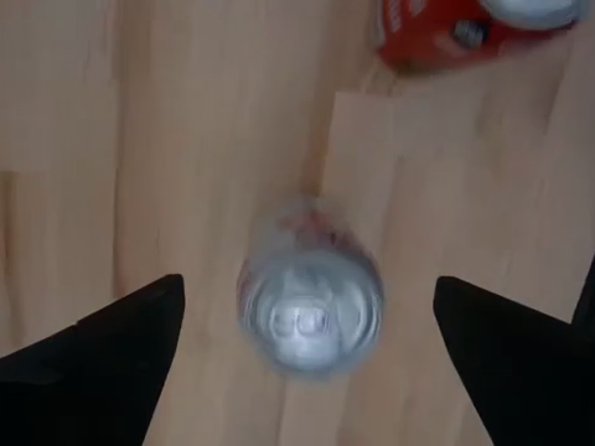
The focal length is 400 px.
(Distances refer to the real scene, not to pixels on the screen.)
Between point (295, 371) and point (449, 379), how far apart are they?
19.6cm

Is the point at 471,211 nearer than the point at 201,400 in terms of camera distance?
Yes

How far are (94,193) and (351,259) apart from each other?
196 mm

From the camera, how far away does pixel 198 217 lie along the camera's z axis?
0.273 m

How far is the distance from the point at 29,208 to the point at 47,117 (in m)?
0.066

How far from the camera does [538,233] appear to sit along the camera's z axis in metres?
0.281

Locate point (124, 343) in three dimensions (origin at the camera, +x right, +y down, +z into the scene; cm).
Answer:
(-3.1, 2.2, 7.1)

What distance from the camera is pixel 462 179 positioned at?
271mm

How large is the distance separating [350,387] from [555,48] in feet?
0.876

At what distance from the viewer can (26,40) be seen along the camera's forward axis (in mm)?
242

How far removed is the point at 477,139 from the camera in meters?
0.265

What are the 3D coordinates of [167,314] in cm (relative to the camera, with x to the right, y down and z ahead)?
(-3.0, 2.1, 9.2)

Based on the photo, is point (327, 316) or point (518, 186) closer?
point (327, 316)

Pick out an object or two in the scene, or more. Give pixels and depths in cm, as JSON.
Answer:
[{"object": "silver can", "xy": [309, 309], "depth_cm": 15.8}]

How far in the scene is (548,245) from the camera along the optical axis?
0.284 metres

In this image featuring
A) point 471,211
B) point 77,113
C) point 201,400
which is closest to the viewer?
point 77,113

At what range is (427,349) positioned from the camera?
0.993ft

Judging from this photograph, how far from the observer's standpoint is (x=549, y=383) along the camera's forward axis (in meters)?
0.071
